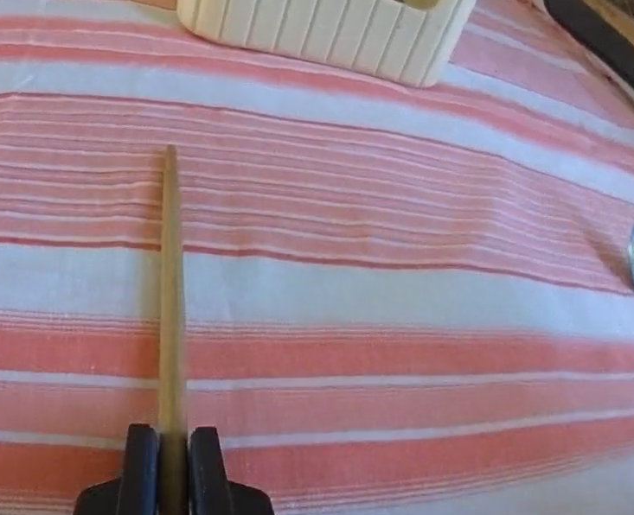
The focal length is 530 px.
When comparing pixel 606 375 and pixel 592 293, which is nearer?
pixel 606 375

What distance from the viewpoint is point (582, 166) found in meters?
0.33

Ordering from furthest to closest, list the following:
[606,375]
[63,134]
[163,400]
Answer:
[606,375] → [63,134] → [163,400]

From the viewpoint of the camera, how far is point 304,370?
0.487 ft

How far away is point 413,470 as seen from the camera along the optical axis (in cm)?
14.0

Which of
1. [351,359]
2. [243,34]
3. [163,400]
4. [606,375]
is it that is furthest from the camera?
[243,34]

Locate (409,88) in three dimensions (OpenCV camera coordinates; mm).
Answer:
(57, -97, 298)

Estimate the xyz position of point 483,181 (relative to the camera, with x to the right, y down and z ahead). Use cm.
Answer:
(8.4, -3.8, 25.6)

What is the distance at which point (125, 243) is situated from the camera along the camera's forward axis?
155 mm

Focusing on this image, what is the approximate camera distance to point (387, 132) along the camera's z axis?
0.25 meters

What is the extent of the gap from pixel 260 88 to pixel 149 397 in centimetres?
16.3

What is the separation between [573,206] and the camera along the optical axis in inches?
11.18

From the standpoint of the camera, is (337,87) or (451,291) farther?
(337,87)

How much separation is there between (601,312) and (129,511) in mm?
227

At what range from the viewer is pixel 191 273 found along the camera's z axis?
6.16 inches

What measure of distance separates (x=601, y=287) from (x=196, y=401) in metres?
0.21

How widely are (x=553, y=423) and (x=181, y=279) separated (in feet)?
0.45

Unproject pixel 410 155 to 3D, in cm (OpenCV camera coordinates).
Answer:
(4.5, -4.7, 24.5)

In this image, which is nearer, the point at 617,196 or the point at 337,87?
the point at 337,87

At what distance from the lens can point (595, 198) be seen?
0.31 metres

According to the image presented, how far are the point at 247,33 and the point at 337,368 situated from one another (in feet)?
0.61

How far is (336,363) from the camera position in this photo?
15.4 centimetres

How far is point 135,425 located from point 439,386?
0.10 meters
